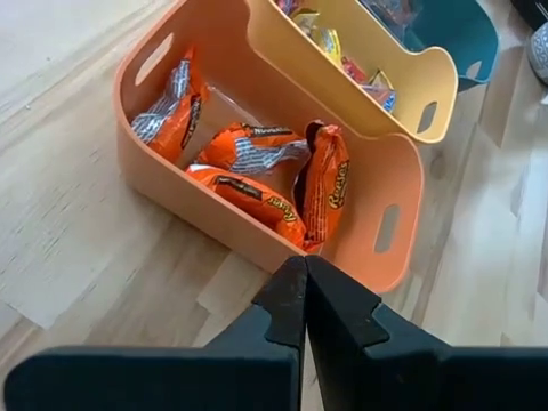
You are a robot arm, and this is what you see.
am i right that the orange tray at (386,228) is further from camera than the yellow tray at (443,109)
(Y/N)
N
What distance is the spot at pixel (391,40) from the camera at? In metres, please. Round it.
0.28 m
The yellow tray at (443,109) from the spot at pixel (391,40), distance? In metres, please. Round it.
0.07 m
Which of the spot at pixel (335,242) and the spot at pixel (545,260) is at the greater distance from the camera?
the spot at pixel (545,260)
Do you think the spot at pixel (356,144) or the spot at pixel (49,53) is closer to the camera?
the spot at pixel (49,53)
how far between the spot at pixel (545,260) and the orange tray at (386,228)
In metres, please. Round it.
0.27 m
